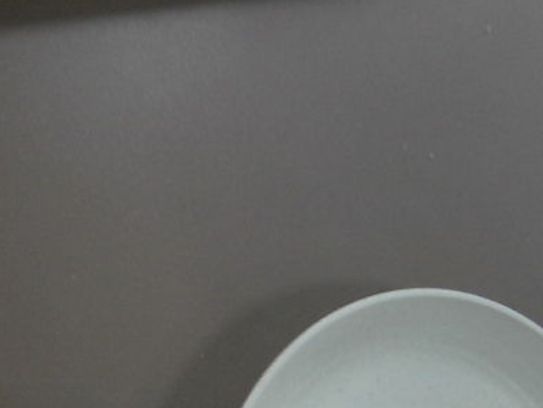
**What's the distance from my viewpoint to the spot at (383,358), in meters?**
0.294 m.

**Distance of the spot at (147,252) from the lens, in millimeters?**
288 mm.

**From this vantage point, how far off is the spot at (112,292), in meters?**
0.276 m.

